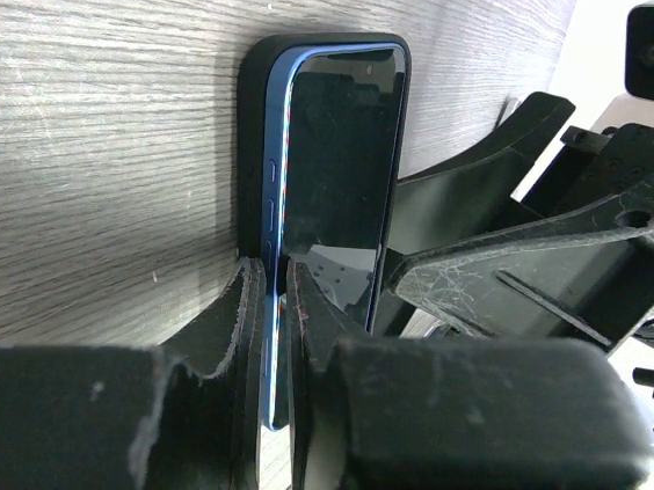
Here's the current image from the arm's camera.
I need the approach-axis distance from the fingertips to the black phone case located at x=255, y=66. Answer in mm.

In the gripper's forward direction, the gap from the tips to the black phone case located at x=255, y=66 measures 31 millimetres.

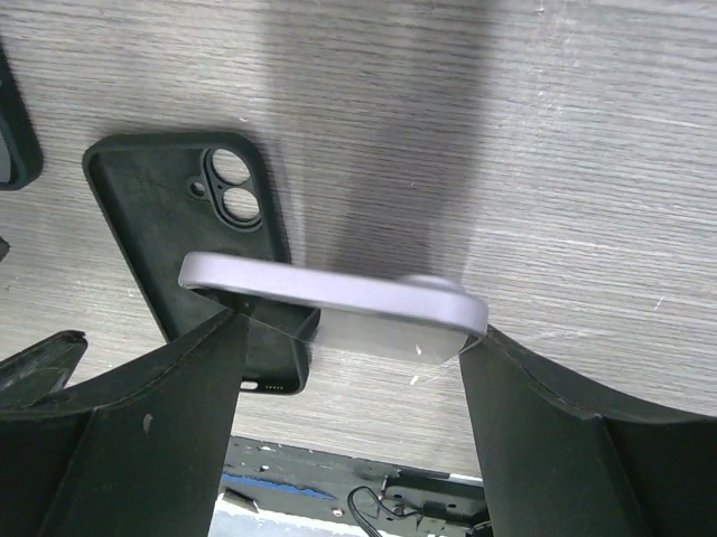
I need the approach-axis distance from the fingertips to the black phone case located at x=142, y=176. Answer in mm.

In the gripper's forward direction, the gap from the tips to the black phone case located at x=142, y=176 measures 64 millimetres.

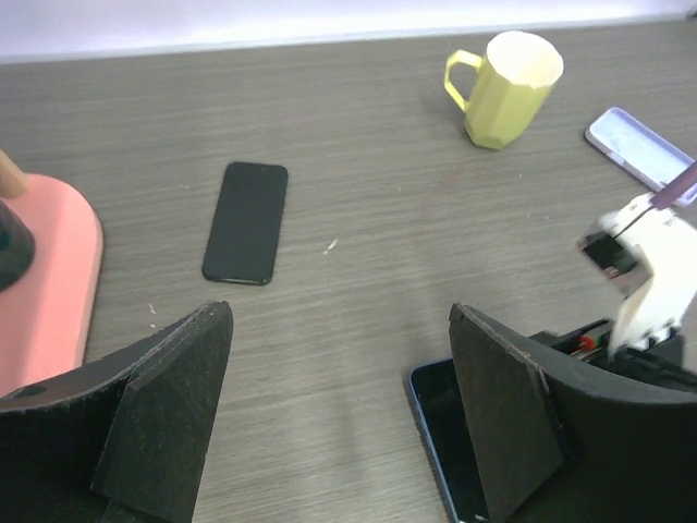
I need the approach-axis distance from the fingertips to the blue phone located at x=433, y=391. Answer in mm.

In the gripper's forward direction, the gap from the tips to the blue phone located at x=433, y=391 measures 71 millimetres.

